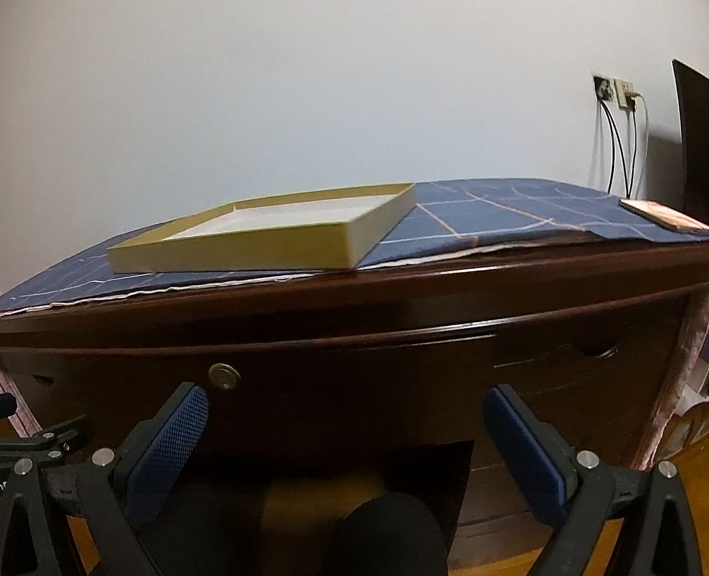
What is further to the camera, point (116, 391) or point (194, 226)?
point (194, 226)

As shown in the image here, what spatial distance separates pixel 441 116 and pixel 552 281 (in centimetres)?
61.7

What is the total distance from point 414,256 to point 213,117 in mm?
626

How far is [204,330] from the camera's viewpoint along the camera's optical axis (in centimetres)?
23.0

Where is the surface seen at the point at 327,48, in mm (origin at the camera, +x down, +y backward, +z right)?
(-518, -590, -56)

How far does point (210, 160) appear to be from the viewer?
65.6 cm

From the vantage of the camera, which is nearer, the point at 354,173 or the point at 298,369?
the point at 298,369

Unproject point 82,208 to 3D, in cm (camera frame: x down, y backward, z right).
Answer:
(-20.2, -62.7, -69.0)

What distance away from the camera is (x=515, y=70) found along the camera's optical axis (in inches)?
25.54

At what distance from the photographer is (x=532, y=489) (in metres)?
0.069

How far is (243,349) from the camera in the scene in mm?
231

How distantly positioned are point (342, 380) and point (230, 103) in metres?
0.649

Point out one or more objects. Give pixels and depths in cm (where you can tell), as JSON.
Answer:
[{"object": "shallow cardboard tray", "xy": [260, 237], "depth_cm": 23.3}, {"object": "blue checked cloth", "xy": [493, 210]}, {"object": "round brass lock", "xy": [225, 376], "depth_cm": 23.7}]

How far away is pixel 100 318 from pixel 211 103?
57.4cm

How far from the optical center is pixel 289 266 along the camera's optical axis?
234 millimetres

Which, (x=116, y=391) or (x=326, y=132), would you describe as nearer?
(x=116, y=391)

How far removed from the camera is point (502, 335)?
0.748 ft

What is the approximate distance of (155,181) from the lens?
2.128 feet
